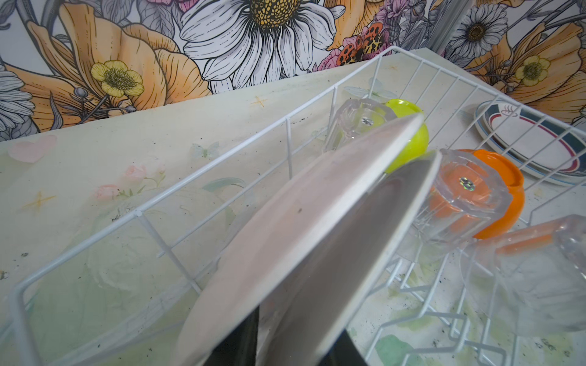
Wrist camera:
1. How much further from the camera does the surface at x=179, y=27 appear to be than the surface at x=470, y=225? Round it. Don't use digits.
Six inches
2. Is the surface at x=71, y=26 nearer than 20 inches to the camera or not?
Yes
3. Who is nearer to the camera, the surface at x=523, y=65 or the surface at x=163, y=70?
The surface at x=163, y=70
4. which one closer to camera, the surface at x=134, y=190 or the surface at x=52, y=308?
The surface at x=52, y=308
5. Tell me how far it is between the surface at x=134, y=190 and the surface at x=71, y=26. Round it. Don't use digits.
Eight inches
